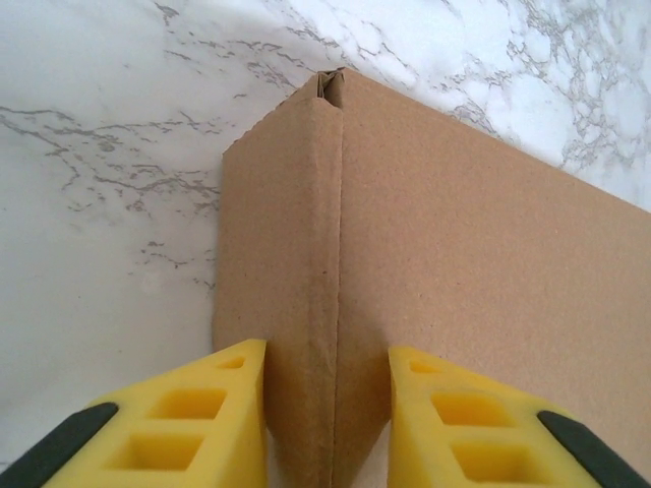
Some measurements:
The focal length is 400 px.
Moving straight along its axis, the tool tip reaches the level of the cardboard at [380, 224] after 0.7 in.
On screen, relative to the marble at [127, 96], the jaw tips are lower.
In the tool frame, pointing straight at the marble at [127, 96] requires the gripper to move up.
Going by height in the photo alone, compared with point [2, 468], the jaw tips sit higher.
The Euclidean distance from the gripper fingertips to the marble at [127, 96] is 3.5 in.
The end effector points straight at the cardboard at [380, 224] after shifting 0.5 in to the right and 1.2 in up.
